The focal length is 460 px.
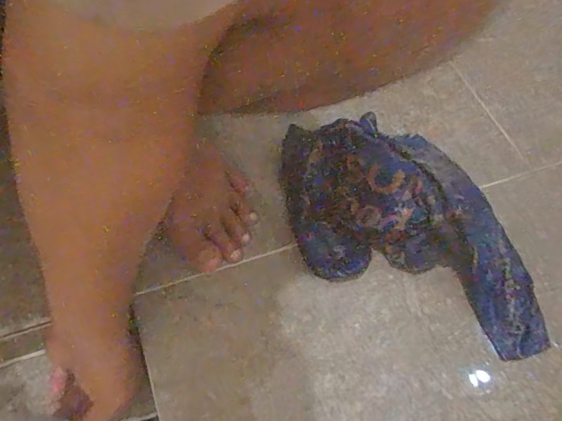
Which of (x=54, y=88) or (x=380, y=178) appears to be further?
(x=380, y=178)

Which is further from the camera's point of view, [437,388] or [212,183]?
[212,183]

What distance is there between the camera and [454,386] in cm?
46.0

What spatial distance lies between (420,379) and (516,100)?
0.436 meters

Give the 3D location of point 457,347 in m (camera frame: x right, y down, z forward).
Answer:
(0.179, 0.139, 0.477)

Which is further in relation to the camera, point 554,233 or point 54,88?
point 554,233

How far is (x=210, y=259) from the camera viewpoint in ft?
1.592

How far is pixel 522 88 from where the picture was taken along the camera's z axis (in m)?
0.697

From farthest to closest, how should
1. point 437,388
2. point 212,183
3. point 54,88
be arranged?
1. point 212,183
2. point 437,388
3. point 54,88

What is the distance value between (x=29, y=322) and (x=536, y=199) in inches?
23.30

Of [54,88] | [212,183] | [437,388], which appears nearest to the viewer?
[54,88]

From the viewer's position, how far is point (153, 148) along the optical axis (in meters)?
0.475

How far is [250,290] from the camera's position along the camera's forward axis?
1.589 ft

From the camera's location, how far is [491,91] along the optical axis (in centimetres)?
66.6

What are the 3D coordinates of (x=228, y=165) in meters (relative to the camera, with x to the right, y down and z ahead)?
(-0.060, -0.052, 0.518)

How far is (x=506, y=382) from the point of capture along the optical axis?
1.532 ft

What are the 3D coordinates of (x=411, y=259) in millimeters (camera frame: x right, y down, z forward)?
(140, 53, 503)

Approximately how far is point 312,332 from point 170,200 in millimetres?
200

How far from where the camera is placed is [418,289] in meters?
0.500

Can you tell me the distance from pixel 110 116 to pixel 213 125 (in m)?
0.114

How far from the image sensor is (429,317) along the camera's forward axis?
48.7 centimetres

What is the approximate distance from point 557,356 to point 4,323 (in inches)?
21.91

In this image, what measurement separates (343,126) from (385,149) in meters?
0.064
